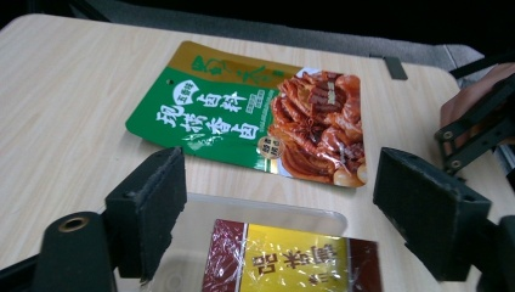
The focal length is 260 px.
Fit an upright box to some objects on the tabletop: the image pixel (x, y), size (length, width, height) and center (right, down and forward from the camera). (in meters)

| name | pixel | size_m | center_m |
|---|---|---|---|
| green food packet | [283, 119] | [0.222, 0.156, 0.020] | [0.002, -0.044, 0.282] |

